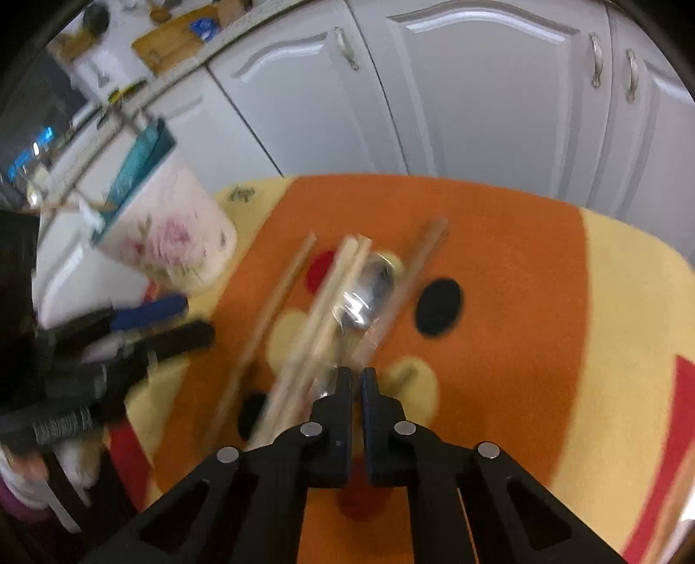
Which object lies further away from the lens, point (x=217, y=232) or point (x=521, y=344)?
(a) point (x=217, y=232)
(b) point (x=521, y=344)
(a) point (x=217, y=232)

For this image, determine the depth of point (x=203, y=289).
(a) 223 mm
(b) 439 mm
(a) 223 mm

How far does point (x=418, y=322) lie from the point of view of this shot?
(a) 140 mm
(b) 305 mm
(a) 140 mm

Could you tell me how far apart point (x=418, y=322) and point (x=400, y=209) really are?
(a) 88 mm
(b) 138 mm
(a) 88 mm

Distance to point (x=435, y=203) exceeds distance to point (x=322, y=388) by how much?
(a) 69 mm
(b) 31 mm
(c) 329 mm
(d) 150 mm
(b) 31 mm

